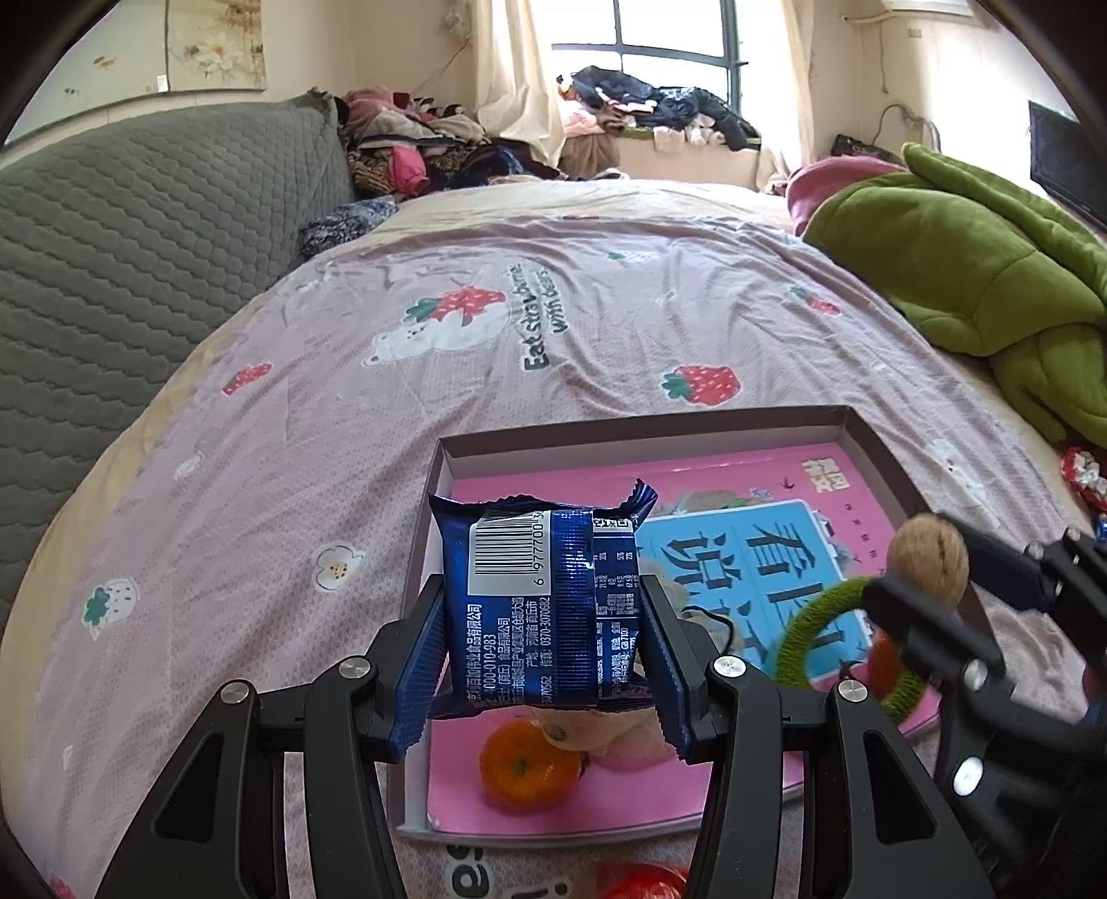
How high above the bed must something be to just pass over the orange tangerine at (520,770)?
Approx. 32 mm.
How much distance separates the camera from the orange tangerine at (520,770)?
Approx. 128 mm.
